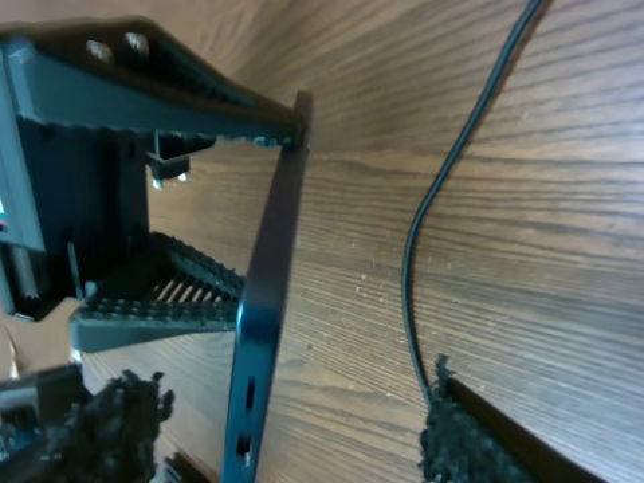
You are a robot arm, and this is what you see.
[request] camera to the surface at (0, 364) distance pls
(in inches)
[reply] 28.4 inches
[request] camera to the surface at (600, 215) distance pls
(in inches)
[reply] 7.9 inches
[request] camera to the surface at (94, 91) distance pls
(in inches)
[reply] 4.6 inches
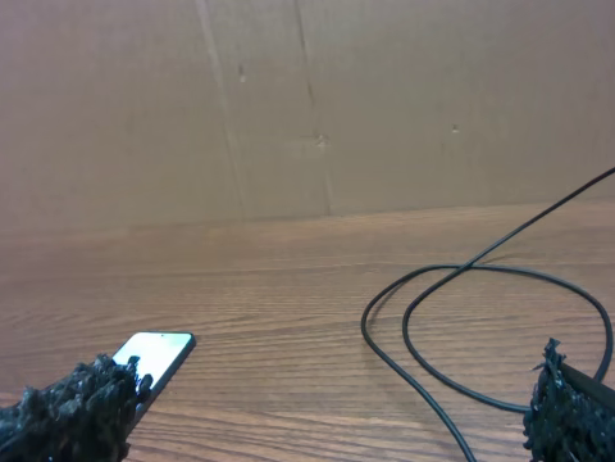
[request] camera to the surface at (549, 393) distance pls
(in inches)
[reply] 3.4 inches
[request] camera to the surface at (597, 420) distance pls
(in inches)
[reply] 2.8 inches
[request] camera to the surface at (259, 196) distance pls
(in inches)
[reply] 27.0 inches
